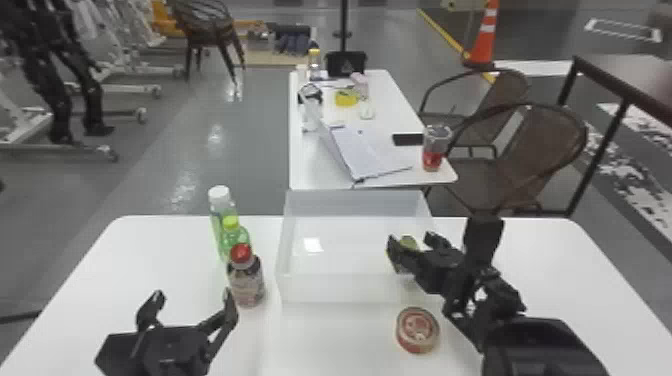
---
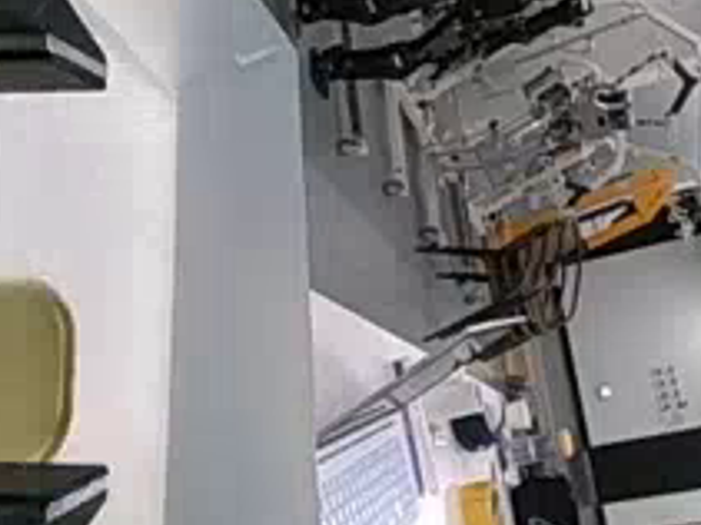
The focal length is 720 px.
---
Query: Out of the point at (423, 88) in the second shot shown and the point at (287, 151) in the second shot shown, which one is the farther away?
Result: point at (423, 88) in the second shot shown
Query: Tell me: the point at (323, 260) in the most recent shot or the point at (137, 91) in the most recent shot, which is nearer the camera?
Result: point at (137, 91) in the most recent shot
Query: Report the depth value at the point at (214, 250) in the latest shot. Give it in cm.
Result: 41.8
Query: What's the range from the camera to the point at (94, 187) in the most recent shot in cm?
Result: 38.4
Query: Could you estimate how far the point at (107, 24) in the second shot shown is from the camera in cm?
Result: 42.2
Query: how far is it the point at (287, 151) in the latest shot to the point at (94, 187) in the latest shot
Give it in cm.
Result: 10.5
